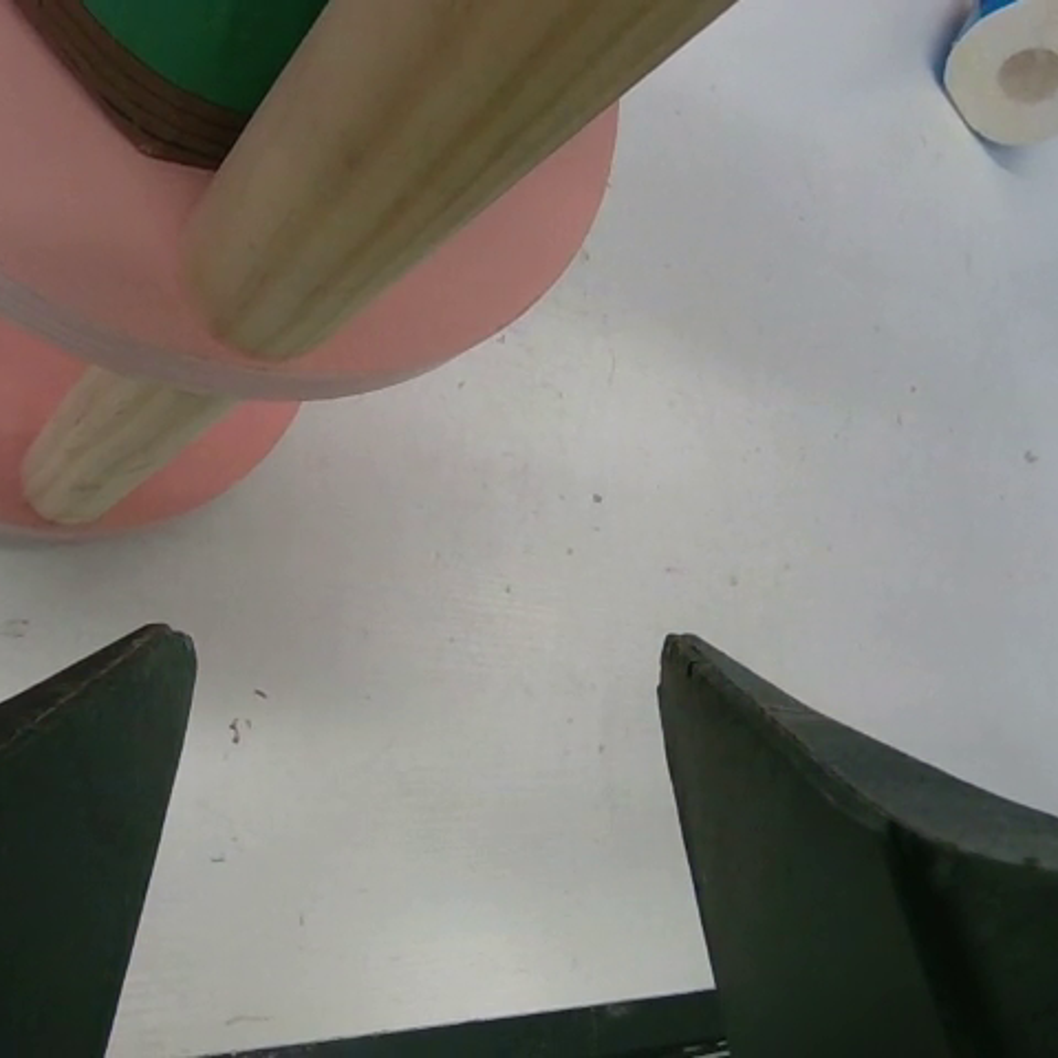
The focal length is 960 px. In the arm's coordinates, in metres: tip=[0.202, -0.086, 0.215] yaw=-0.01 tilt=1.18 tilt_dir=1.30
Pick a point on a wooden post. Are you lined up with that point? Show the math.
Wooden post: at (428, 98)
Spot straight below the gripper: (114, 702)
Offset right in the picture ≈ -0.030 m (as if seen from straight overhead; perspective puts the point's pixel right of the landing spot)
Offset up in the picture ≈ 0.050 m
Picture right, in the arm's axes = (cos(yaw), sin(yaw)) = (cos(-0.01), sin(-0.01)) = (1.000, -0.010)
Picture up, in the arm's axes = (-sin(yaw), cos(yaw)) = (0.010, 1.000)
Move = offset right · picture right + offset up · picture up = -0.030 · (1.000, -0.010) + 0.050 · (0.010, 1.000) = (-0.029, 0.050) m
Goal = tip + move = (0.202, -0.086) + (-0.029, 0.050) = (0.173, -0.036) m
Distance to move = √((-0.029)² + 0.050²) = 0.058 m
Lined up (within 0.02 m)? 0.058 ≥ 0.02, so no
